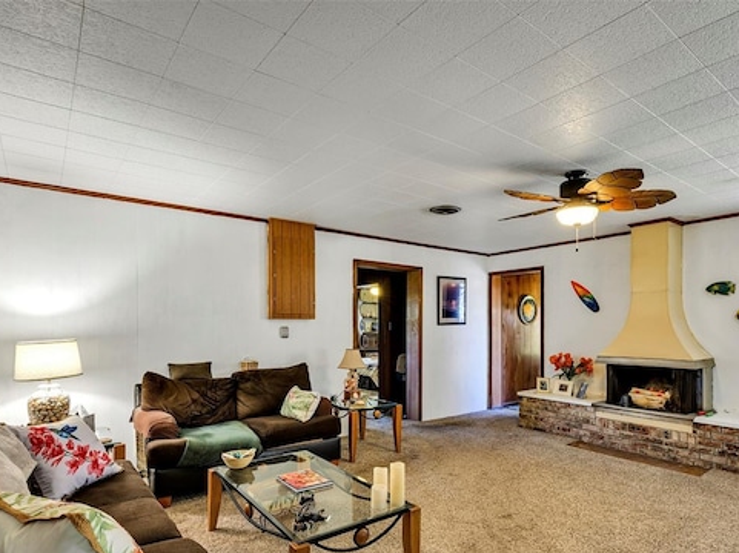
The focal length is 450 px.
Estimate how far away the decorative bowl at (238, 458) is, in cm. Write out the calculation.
Opposite edges: (221, 458), (256, 454)
True size ≈ 22.0 cm
Apparent size = sqrt((256 - 221)^2 + (458 - 454)^2) = 35 px
Distance from the camera = focal length * true size / apparent size = 450 * 22.0 / 35 = 282.9 cm
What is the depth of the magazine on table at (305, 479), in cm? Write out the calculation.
Opposite edges: (277, 479), (332, 484)
True size ≈ 32.9 cm
Apparent size = sqrt((332 - 277)^2 + (484 - 479)^2) = 55 px
Distance from the camera = focal length * true size / apparent size = 450 * 32.9 / 55 = 269.2 cm
